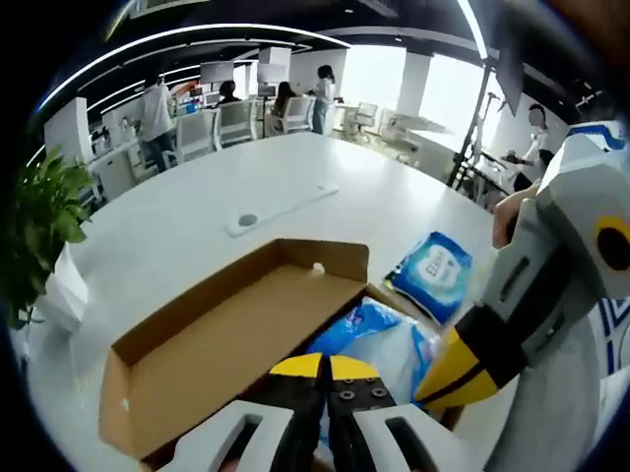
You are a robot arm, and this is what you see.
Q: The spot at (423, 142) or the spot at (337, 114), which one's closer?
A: The spot at (423, 142).
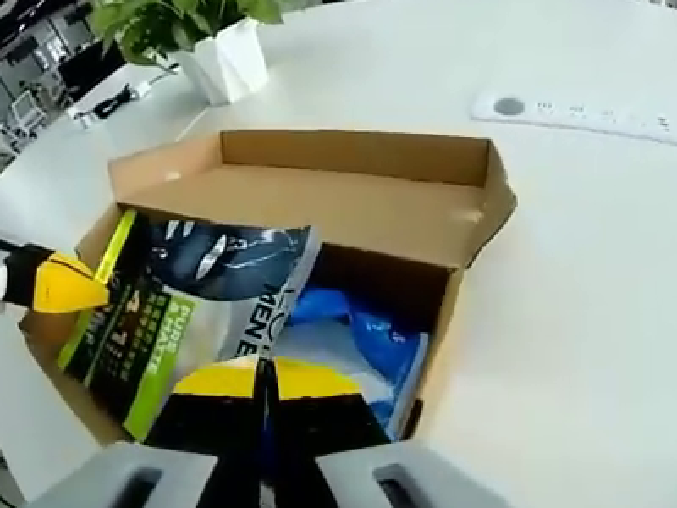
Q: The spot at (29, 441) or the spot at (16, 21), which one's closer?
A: The spot at (29, 441).
